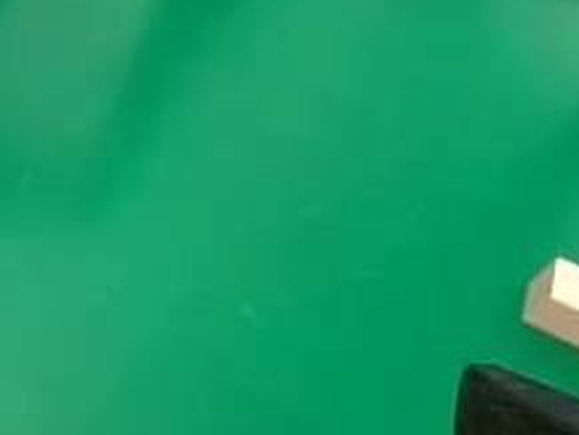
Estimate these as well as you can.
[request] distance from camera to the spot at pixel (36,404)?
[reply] ~38.4 centimetres
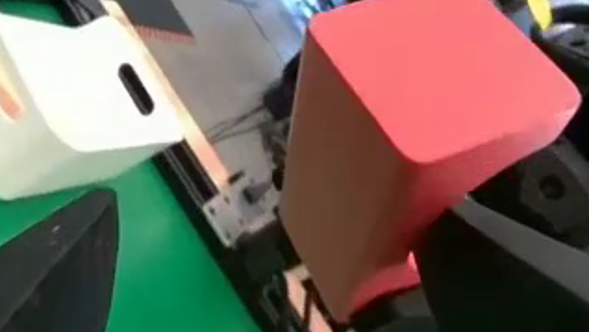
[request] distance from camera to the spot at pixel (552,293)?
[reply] ~7.4 centimetres
